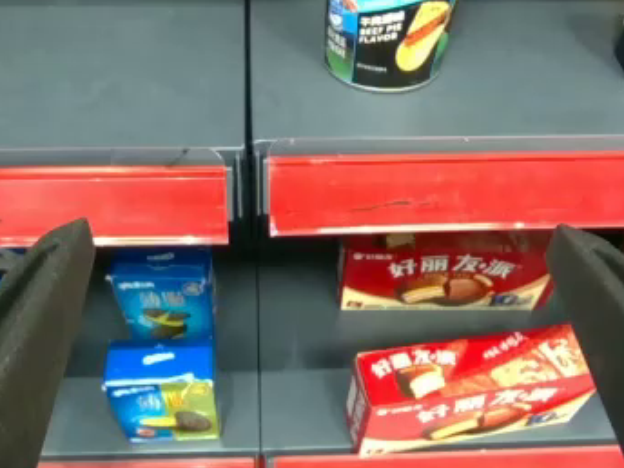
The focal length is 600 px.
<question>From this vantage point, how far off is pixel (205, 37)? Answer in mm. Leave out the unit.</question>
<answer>367</answer>
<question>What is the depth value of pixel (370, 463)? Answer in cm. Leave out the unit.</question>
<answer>60.1</answer>
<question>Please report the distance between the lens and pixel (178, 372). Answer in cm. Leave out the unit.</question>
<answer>51.2</answer>
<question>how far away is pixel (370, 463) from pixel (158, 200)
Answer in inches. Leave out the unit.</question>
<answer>16.3</answer>
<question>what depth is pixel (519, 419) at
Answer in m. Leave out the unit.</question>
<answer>0.597</answer>
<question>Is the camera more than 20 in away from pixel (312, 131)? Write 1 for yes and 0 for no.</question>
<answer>0</answer>
